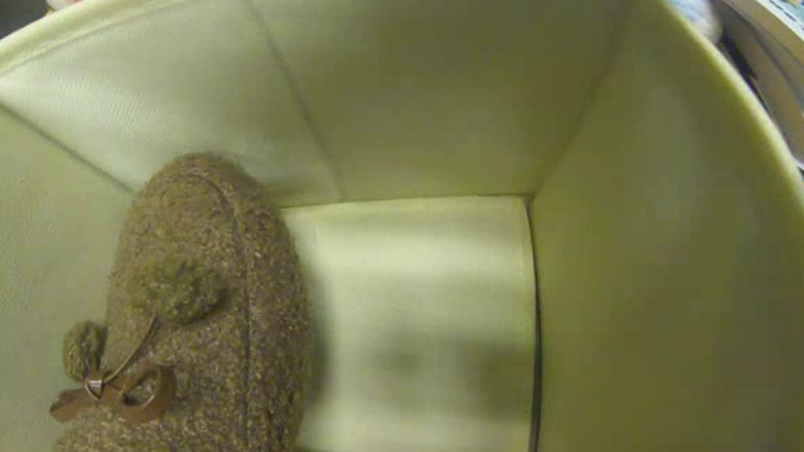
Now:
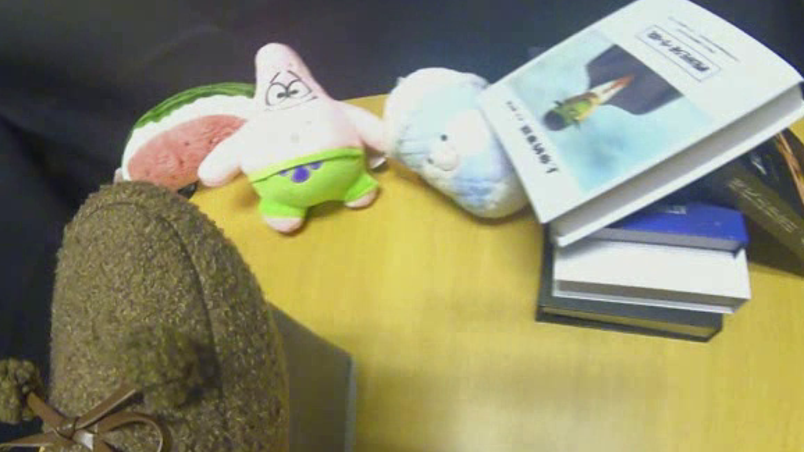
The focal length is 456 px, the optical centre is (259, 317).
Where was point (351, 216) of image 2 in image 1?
hidden
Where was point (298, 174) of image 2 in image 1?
out of view
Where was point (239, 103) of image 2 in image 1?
out of view
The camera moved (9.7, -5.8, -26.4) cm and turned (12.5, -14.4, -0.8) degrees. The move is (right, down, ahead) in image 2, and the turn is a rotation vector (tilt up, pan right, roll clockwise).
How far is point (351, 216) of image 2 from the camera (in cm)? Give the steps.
In image 1: hidden, so can't triangulate
Estimated depth ≈ 50.4 cm
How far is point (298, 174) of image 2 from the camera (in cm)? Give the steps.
In image 1: out of view, so can't triangulate
Estimated depth ≈ 44.7 cm
